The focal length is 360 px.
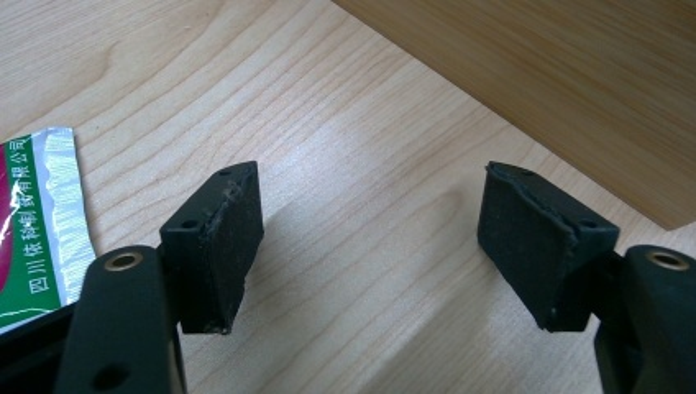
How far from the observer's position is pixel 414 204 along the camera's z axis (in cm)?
10.9

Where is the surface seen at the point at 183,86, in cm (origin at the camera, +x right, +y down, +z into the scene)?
(-5.9, -4.0, 12.7)

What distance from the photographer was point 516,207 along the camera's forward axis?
3.05 inches

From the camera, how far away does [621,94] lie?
0.090 m

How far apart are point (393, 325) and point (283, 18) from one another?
12.3 centimetres

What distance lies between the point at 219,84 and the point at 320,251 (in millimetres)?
73

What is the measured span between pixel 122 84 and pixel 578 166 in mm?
159

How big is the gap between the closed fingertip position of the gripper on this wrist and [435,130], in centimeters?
3.3

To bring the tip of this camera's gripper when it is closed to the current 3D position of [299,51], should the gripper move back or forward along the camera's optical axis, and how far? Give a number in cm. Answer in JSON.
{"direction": "forward", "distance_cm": 2.3}

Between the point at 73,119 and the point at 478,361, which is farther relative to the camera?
the point at 73,119

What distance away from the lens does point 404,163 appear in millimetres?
115

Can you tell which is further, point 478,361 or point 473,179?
point 473,179

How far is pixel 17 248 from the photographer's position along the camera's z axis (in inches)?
3.70

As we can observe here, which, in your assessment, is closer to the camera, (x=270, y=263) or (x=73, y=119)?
(x=270, y=263)

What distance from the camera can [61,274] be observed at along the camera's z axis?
0.094 metres

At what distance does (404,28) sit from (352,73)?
0.081 feet

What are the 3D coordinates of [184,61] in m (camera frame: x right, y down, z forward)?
(-0.061, -0.051, 0.133)

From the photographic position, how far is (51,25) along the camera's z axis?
0.462ft

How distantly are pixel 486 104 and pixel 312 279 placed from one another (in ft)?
0.275

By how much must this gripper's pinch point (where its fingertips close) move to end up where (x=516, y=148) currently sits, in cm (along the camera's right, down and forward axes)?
(4.6, -1.8, 0.6)

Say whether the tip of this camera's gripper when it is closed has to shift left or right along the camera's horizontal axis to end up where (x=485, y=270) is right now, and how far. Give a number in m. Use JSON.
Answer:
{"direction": "right", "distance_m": 0.029}

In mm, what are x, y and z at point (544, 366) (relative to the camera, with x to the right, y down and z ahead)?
(50, 43, 90)

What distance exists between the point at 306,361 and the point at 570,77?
103 millimetres

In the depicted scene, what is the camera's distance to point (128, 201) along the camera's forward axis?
10.8 cm

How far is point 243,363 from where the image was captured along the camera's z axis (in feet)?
0.294
